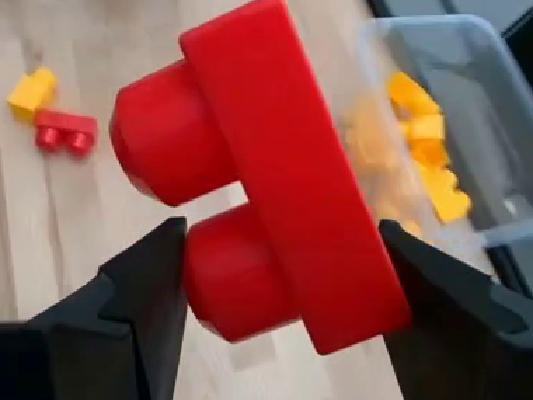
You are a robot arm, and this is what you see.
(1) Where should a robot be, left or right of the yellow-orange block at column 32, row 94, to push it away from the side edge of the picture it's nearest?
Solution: left
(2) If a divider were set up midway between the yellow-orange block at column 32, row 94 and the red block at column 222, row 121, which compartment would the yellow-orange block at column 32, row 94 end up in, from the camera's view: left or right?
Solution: left
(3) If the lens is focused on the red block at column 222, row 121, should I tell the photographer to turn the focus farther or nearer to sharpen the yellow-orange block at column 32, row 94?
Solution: farther
